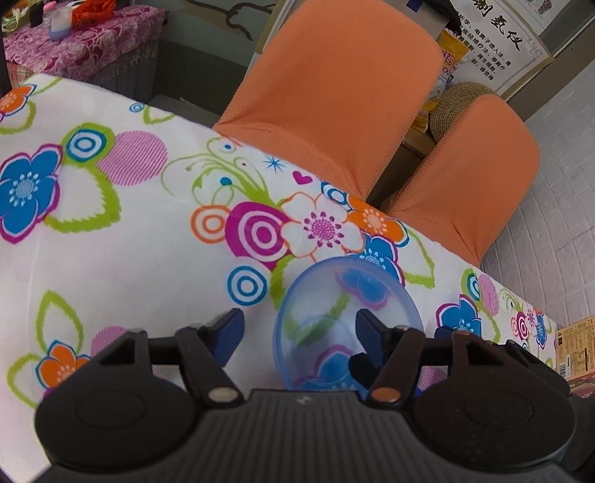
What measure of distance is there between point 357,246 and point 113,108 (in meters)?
0.254

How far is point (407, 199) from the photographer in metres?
0.686

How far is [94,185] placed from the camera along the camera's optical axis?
0.150m

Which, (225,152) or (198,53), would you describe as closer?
(225,152)

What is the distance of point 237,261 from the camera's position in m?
0.178

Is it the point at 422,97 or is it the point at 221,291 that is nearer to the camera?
the point at 221,291

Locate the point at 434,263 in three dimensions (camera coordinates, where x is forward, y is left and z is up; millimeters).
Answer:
(272, -135, -17)

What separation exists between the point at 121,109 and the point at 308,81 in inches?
17.71

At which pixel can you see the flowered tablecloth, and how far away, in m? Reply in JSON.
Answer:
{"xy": [130, 268], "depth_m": 0.144}

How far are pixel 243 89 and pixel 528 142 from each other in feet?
2.556

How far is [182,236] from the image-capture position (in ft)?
0.554

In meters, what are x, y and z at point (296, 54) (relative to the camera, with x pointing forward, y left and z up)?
(0.485, 0.024, 0.411)

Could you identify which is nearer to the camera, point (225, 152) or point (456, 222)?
point (225, 152)

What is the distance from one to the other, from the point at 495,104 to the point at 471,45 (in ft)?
1.466

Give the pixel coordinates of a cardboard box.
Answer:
[574, 349]

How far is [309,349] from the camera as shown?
0.173 metres

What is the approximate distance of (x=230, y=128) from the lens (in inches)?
22.38

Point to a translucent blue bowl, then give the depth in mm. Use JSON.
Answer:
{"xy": [345, 297], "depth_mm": 199}

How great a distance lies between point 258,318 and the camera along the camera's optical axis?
0.168 meters

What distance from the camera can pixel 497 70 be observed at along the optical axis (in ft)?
2.407
